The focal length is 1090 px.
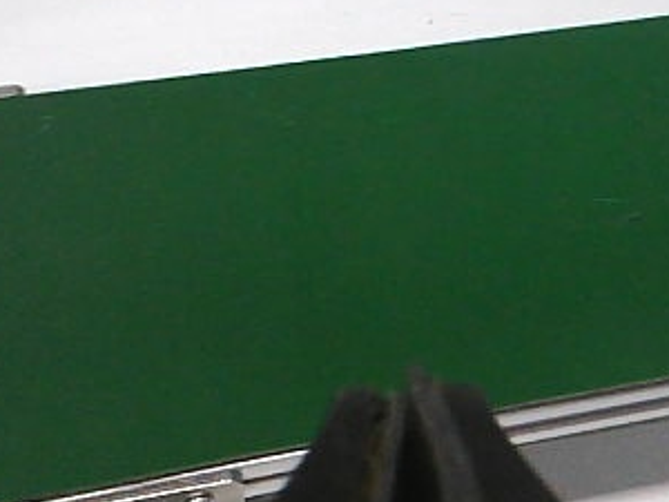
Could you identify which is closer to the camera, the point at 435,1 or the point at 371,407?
the point at 371,407

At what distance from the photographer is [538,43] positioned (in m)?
0.39

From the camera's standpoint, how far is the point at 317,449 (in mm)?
103

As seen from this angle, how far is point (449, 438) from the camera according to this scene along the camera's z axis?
0.10m

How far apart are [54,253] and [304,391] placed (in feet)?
0.30

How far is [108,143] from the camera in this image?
365 mm

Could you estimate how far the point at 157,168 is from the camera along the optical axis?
1.179 feet

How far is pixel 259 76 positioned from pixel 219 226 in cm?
6.6

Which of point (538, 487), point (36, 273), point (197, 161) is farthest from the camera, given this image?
point (197, 161)

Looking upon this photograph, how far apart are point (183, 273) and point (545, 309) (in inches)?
4.31

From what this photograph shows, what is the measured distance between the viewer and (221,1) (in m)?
0.51

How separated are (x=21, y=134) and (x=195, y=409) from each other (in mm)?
121

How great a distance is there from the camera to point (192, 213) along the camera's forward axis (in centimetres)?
34.9

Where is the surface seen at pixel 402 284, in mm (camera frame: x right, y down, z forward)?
(21, 10, 332)

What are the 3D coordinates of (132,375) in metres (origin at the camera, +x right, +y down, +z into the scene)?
(-0.056, 0.035, 0.313)

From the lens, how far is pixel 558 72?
15.18 inches

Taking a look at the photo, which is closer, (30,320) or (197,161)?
(30,320)

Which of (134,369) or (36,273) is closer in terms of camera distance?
(134,369)

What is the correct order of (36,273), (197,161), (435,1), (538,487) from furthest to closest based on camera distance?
(435,1)
(197,161)
(36,273)
(538,487)

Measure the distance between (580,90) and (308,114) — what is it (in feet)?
0.32

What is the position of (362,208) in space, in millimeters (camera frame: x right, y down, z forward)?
(9, -14, 350)

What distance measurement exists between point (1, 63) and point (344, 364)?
25.1cm

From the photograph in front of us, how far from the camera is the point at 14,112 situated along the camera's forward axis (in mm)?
373
